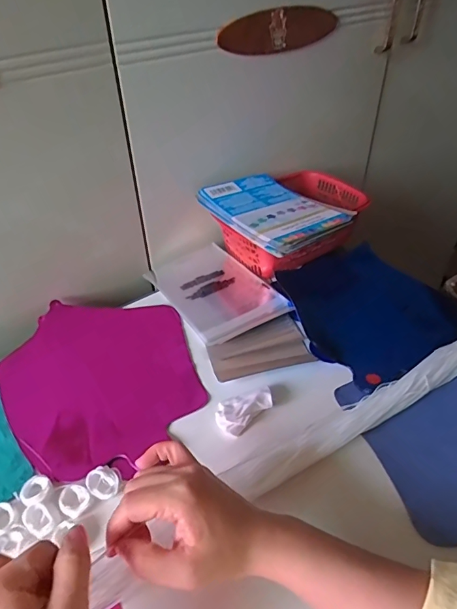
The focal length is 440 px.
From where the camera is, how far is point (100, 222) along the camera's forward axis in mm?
718

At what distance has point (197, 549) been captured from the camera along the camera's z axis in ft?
0.892

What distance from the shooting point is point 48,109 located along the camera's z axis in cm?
65.4

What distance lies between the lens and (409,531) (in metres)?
0.370

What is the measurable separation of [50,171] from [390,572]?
669 millimetres

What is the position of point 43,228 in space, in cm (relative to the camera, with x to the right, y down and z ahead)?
(-29.5, -12.1, 70.5)

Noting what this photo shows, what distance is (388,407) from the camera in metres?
0.437

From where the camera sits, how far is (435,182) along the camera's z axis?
3.077ft

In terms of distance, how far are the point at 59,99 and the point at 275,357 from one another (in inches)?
19.50

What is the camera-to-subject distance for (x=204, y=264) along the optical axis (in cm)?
70.9

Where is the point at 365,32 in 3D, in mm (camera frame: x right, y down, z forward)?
(210, -418, 681)

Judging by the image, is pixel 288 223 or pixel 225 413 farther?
pixel 288 223

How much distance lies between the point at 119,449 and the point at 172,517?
0.161m

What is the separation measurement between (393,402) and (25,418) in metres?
0.374

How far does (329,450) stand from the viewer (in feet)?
1.337

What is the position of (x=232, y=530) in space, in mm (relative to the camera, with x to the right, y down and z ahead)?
(3, 145, 283)

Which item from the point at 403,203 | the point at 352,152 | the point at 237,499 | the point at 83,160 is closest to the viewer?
the point at 237,499

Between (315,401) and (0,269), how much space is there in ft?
1.728

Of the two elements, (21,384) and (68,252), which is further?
(68,252)

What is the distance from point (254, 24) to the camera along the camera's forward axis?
55.3 centimetres

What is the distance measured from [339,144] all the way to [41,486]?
2.404 ft

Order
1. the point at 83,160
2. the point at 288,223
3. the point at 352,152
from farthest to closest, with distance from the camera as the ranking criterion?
the point at 352,152 → the point at 83,160 → the point at 288,223

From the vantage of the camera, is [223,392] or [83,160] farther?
[83,160]
